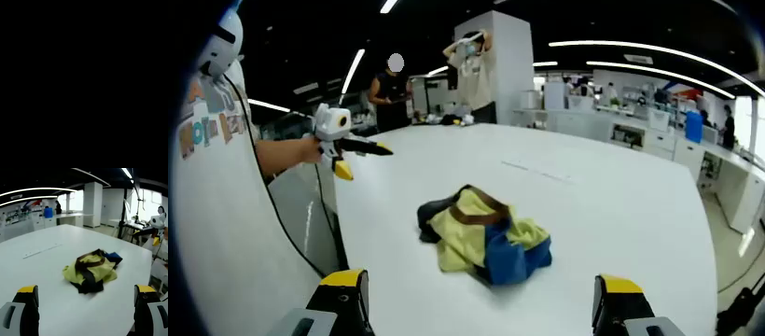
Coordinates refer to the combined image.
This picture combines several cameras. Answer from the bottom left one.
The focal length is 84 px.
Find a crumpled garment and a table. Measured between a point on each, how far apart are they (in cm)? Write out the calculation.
Crumpled garment: pixel (92, 270), depth ≈ 28.7 cm
Table: pixel (15, 272), depth ≈ 29.2 cm
Gap in the image plane ≈ 36.8 cm
Depth gap = 29.2 - 28.7 = 0.5 cm
Distance = √(gap in the image plane² + depth gap²) = √(36.8² + 0.5²) = 36.8 cm
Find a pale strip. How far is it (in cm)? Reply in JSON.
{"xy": [41, 251], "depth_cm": 47.3}
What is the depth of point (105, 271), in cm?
28.9
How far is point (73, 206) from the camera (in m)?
5.168
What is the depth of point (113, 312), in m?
0.190
